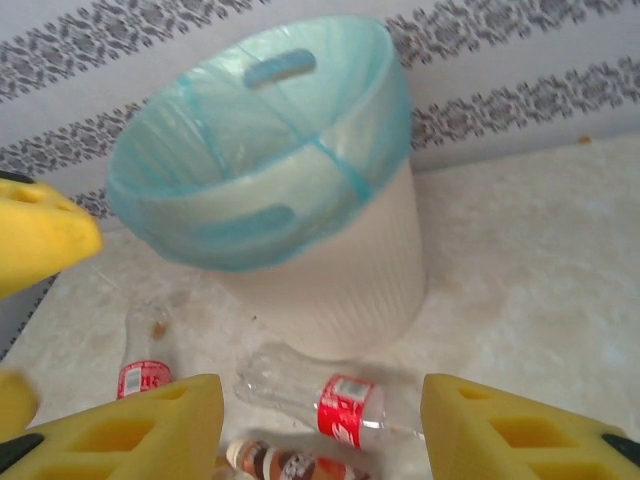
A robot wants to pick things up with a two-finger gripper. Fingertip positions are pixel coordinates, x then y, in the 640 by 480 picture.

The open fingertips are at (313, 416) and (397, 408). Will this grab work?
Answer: Yes

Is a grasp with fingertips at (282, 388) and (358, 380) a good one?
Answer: No

